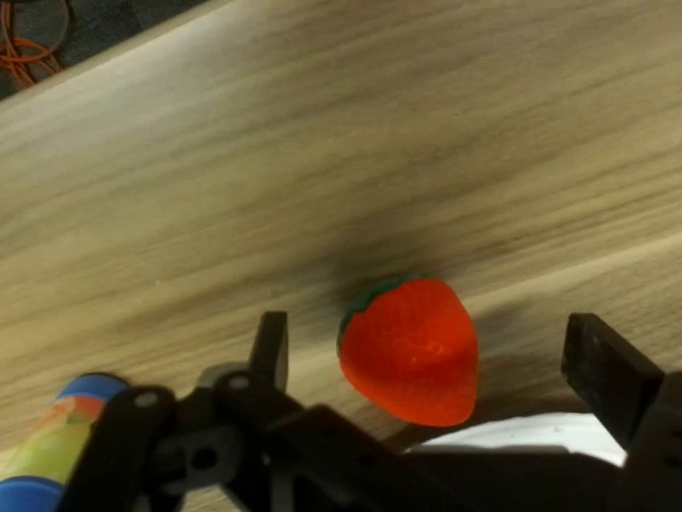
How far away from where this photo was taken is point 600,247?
185 millimetres

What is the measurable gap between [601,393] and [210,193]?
0.131m

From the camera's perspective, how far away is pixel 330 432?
0.297 ft

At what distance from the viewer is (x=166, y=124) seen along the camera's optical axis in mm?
164

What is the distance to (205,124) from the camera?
0.165 metres

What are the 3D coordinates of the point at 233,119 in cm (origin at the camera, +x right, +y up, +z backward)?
(-3.4, 4.3, -16.4)

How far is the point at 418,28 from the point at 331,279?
0.087m

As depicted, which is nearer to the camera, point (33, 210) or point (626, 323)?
point (33, 210)

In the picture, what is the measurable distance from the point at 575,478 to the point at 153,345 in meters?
0.157

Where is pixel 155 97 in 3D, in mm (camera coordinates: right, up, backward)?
(-57, 49, -161)

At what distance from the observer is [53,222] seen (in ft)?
0.582

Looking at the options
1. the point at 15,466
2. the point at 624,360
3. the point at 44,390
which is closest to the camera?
the point at 624,360

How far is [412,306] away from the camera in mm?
158

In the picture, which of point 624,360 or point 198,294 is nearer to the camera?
point 624,360

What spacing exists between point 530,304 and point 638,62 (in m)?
0.086

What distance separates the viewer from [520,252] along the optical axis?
0.185 m

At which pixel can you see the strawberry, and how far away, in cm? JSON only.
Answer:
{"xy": [413, 353], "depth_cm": 15.3}

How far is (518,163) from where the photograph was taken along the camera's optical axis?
171 millimetres

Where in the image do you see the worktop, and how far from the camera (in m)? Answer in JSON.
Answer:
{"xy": [157, 212], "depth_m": 0.177}
